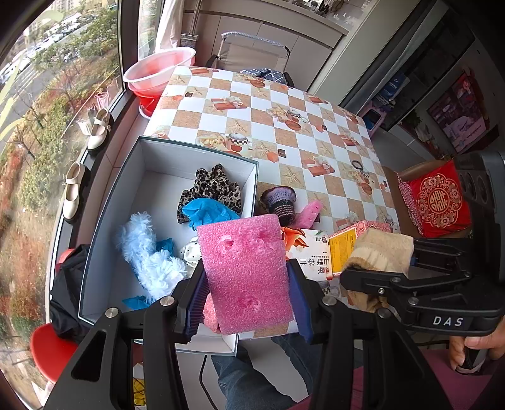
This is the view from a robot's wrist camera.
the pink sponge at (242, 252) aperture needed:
4.4 centimetres
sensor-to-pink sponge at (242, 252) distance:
10.4 centimetres
